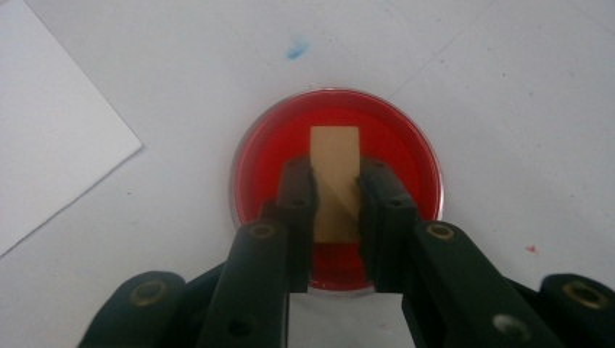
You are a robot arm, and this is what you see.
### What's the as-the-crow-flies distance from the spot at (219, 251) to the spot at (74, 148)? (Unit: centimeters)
It's about 7.7 cm.

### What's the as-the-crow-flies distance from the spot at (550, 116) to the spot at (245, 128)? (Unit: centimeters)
It's about 13.6 cm.

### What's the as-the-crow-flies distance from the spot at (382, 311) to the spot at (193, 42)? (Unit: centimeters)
It's about 14.2 cm.

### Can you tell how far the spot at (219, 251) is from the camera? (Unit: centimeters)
Depth: 12.3 cm.

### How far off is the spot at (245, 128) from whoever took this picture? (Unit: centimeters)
It's 13.6 cm away.

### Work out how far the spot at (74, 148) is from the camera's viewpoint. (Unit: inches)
It's 5.2 in away.

